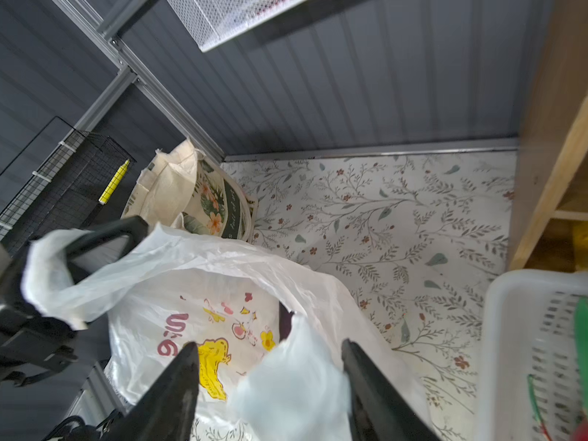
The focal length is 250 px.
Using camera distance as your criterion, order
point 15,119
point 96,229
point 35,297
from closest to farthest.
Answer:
point 35,297
point 96,229
point 15,119

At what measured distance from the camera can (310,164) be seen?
0.67 meters

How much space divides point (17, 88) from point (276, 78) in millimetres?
586

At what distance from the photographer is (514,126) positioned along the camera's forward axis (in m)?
0.46

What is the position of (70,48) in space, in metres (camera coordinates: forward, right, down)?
(0.561, -0.560, -0.404)

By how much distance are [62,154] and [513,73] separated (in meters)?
0.91

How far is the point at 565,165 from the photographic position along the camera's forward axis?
0.628 feet

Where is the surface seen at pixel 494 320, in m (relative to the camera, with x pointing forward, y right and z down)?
(0.265, 0.196, 0.092)

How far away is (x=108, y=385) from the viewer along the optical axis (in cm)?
62.4

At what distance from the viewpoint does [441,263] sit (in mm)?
411

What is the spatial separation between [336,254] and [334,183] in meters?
0.17

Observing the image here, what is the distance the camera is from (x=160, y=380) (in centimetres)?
7.0

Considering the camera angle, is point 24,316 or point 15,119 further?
point 15,119

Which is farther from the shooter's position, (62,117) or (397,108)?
(62,117)

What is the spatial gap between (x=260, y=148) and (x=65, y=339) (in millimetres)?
719

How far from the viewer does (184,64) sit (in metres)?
0.61

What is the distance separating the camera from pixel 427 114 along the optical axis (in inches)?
19.58

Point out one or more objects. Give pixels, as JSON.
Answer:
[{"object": "plastic bag", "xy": [238, 275]}]
